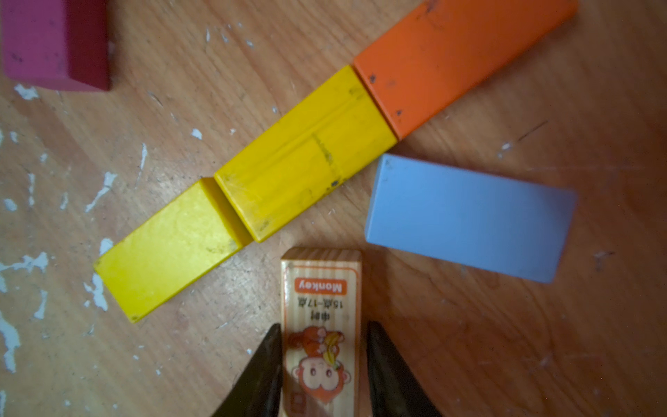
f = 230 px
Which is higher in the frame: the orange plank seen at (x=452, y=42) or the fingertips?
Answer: the orange plank seen at (x=452, y=42)
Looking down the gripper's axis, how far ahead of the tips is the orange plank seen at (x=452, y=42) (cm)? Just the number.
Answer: 2
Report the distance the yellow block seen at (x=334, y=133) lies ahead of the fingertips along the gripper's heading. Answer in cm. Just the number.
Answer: 2
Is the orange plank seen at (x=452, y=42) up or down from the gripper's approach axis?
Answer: up
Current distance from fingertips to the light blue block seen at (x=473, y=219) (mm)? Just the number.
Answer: 69
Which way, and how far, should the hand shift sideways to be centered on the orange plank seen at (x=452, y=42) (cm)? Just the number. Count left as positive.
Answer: -4
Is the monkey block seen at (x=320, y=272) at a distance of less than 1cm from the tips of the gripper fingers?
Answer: no
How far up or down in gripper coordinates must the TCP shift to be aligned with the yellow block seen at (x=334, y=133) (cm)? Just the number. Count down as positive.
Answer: -7
